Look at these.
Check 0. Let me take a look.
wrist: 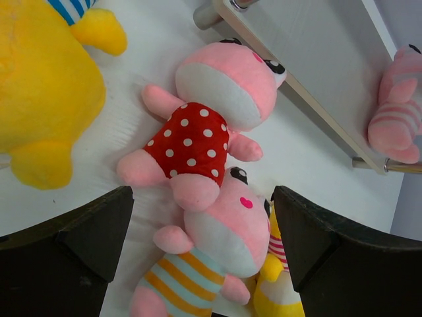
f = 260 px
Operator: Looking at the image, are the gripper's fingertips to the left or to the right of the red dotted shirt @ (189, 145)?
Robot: Right
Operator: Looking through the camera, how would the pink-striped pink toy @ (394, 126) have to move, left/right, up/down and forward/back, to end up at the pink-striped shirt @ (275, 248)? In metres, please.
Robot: Left 0.191 m, then down 0.174 m, then back 0.034 m
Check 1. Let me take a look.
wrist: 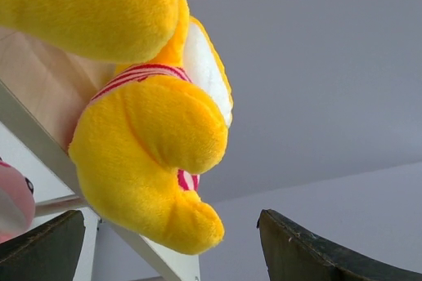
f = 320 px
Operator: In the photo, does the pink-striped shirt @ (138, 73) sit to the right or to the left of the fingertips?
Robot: Left
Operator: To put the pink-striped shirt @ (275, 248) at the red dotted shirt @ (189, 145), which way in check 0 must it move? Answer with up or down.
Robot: Up
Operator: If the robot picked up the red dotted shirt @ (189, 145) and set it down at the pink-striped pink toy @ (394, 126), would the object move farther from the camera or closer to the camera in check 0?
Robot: Farther
